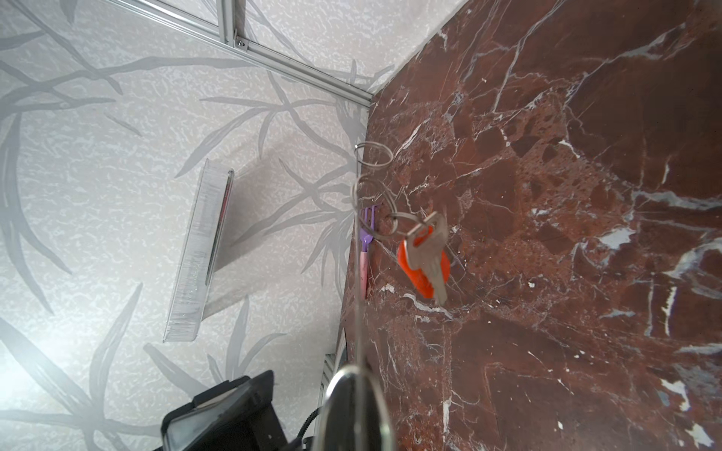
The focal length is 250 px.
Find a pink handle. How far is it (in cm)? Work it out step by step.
Position in the image: (364, 254)
Edges: (363, 251), (363, 298)
Size in the image = 298 - 251 = 47 px
Actual size: about 10.2 cm
Depth = focal length * actual size / size in the image = 250 * 10.2 / 47 = 54.3 cm
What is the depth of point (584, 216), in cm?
23.1
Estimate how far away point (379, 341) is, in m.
0.498
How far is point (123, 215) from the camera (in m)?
0.568
